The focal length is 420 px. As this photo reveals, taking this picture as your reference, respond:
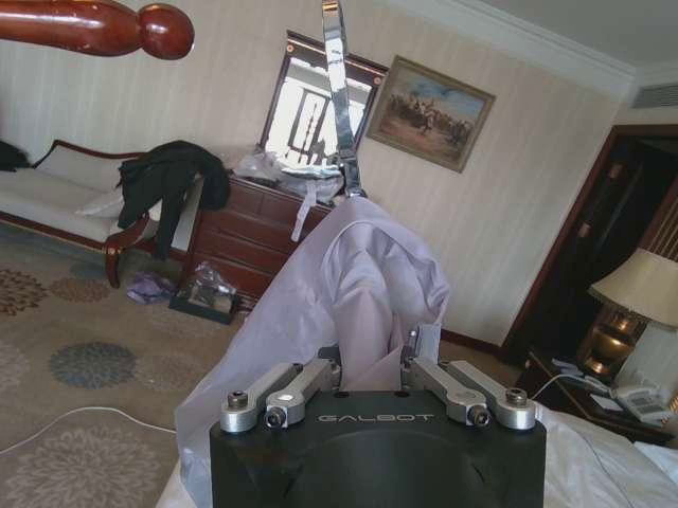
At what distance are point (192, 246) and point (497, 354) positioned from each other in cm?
275.0

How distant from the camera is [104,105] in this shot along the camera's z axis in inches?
120.41

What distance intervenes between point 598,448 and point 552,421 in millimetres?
156

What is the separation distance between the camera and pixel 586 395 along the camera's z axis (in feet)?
6.70

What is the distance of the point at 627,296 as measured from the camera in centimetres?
215.7

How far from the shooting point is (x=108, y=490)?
1429mm

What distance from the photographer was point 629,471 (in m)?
1.38

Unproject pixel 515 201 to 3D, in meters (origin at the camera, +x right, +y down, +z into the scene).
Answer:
(1.429, -0.476, 3.413)

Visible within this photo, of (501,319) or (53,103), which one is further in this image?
(501,319)

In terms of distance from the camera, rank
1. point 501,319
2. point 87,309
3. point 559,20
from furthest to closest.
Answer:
point 501,319, point 559,20, point 87,309

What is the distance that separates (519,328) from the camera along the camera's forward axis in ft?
11.82

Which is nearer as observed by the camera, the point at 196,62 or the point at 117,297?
the point at 117,297

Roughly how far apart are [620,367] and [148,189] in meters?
2.96

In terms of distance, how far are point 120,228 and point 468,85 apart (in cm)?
264.3

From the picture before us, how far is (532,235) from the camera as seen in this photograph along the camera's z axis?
138.03 inches

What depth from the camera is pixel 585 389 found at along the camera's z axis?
208.9cm

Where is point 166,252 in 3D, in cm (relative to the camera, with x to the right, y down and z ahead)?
(-107.8, -4.4, 257.3)
